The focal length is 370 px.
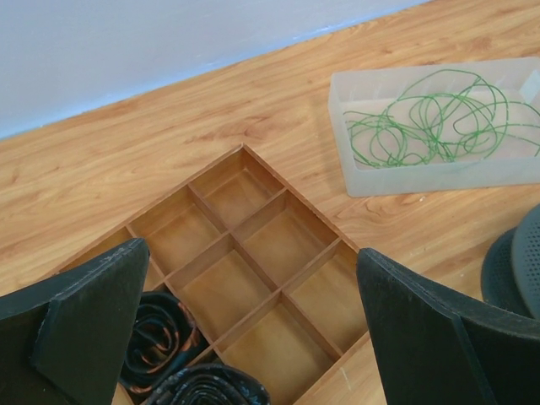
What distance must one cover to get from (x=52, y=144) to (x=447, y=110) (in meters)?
0.58

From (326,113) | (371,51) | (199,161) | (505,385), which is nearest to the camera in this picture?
(505,385)

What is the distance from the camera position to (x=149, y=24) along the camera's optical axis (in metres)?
0.51

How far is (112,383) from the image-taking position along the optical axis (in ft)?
0.38

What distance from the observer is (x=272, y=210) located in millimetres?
431

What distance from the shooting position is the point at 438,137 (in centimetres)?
51.2

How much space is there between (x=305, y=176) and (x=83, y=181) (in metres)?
0.30

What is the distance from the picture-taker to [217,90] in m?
0.58

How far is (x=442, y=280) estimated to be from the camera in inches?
16.09

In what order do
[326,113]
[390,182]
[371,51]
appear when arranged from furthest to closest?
[371,51]
[326,113]
[390,182]

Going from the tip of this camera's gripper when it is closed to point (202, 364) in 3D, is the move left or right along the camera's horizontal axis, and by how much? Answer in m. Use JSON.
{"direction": "left", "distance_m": 0.050}

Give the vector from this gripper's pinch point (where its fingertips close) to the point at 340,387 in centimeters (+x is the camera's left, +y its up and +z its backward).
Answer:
(-7.6, -16.0, -20.5)

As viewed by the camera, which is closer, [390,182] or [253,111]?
[390,182]

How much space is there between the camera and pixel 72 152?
0.52 m

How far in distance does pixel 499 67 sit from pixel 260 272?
44.1 cm

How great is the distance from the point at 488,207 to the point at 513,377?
45.7 cm

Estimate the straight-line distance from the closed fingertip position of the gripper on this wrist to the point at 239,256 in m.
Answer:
0.28

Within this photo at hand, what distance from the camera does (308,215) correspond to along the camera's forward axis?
41.7 centimetres

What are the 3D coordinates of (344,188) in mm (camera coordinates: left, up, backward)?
(-95, 18, -476)

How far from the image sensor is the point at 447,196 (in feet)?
1.53

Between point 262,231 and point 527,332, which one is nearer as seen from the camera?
point 527,332

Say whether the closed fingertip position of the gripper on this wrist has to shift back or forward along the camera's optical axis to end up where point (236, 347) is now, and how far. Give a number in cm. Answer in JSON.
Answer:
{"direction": "forward", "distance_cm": 22.0}

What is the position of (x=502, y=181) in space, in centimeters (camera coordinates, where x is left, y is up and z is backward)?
(-28.7, 2.6, -46.2)

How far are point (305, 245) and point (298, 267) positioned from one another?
0.03 meters

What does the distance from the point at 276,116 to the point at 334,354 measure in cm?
33.9

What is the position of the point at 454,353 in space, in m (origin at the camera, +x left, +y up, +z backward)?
(-0.039, -0.032, -0.078)

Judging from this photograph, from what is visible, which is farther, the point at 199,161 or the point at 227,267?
the point at 199,161
